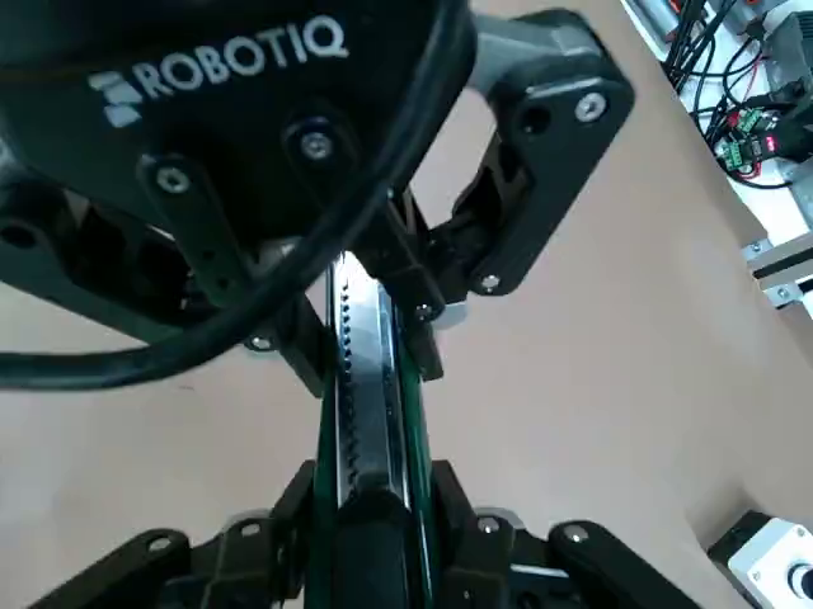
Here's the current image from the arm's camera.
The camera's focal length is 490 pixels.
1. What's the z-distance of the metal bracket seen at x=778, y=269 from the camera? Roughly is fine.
22 inches
